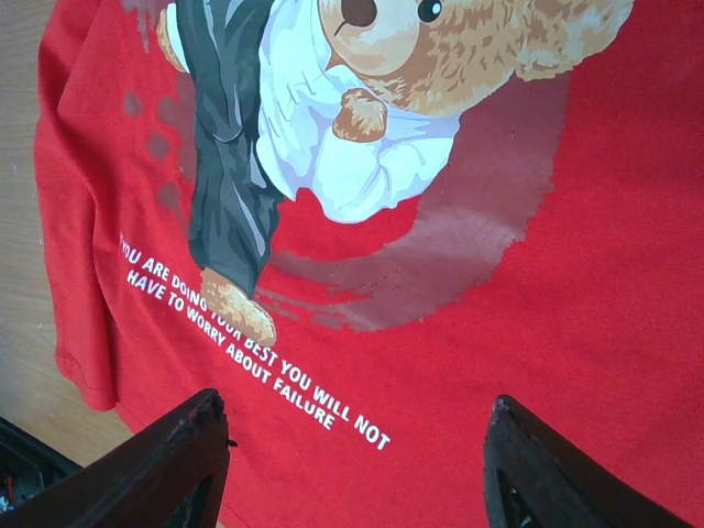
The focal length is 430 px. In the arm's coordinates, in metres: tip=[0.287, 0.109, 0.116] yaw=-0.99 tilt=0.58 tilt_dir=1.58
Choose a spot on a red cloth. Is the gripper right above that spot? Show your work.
Red cloth: pixel (583, 327)
Going straight down, the gripper lands at: (475, 298)
Gap right in the image ~ 0.041 m
Gap up in the image ~ -0.007 m
Image right, in the arm's axes = (cos(yaw), sin(yaw)) = (cos(-0.99), sin(-0.99)) = (0.549, -0.836)
Image up, in the arm's axes = (-sin(yaw), cos(yaw)) = (0.836, 0.549)
Move = gap right * image right + gap up * image up = 0.041 * (0.549, -0.836) + (-0.007) * (0.836, 0.549) = (0.017, -0.038) m
Goal = tip + move = (0.287, 0.109) + (0.017, -0.038) = (0.304, 0.071) m
Length of the move = sqrt(0.017**2 + (-0.038)**2) = 0.042 m
Lined up (within 0.02 m)? 0.042 >= 0.02, so no
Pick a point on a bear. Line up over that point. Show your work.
Bear: pixel (333, 98)
Going straight down, the gripper lands at: (475, 298)
Gap right in the image ~ -0.068 m
Gap up in the image ~ 0.088 m
Image right, in the arm's axes = (cos(yaw), sin(yaw)) = (cos(-0.99), sin(-0.99)) = (0.549, -0.836)
Image up, in the arm's axes = (-sin(yaw), cos(yaw)) = (0.836, 0.549)
Move = gap right * image right + gap up * image up = -0.068 * (0.549, -0.836) + 0.088 * (0.836, 0.549) = (0.036, 0.105) m
Goal = tip + move = (0.287, 0.109) + (0.036, 0.105) = (0.323, 0.214) m
Length of the move = sqrt(0.036**2 + 0.105**2) = 0.111 m
Already lined up (within 0.02 m)? 0.111 >= 0.02, so no
